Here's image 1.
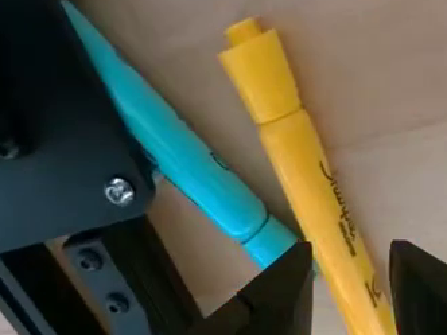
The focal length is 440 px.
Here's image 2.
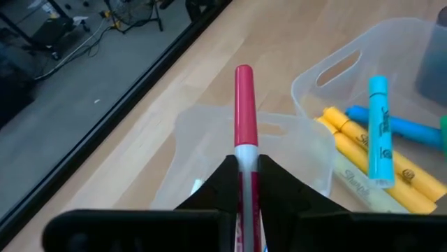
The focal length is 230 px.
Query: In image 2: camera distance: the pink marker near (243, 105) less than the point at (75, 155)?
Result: yes
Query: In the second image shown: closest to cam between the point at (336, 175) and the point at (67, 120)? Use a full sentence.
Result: Between the point at (336, 175) and the point at (67, 120), the one more in the foreground is the point at (336, 175).
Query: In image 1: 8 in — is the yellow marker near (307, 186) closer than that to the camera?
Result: yes
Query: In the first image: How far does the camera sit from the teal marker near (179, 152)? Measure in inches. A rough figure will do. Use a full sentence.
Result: The teal marker near (179, 152) has a depth from the camera of 6 in.
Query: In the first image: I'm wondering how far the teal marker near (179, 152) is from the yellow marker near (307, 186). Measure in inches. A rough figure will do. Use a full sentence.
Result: The actual distance between the yellow marker near (307, 186) and the teal marker near (179, 152) is close to 2 in.
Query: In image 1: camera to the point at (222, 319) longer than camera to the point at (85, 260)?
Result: no
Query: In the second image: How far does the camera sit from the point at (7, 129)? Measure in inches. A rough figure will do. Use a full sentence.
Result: From the look of it, the point at (7, 129) is 91 in from the camera.
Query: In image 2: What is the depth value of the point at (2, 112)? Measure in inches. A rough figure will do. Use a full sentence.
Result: The distance from the camera to the point at (2, 112) is 93 in.
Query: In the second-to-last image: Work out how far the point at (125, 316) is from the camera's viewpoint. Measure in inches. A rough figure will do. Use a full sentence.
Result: The point at (125, 316) lies at roughly 7 in from the camera.
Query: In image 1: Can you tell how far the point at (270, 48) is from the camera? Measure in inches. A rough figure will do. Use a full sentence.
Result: From the look of it, the point at (270, 48) is 5 in from the camera.
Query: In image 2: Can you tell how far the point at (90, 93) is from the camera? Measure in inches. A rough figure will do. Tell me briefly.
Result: The point at (90, 93) is at a depth of 89 in.
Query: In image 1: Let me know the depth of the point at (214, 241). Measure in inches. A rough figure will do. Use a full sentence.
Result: Along the camera's viewing axis, the point at (214, 241) is 7 in out.
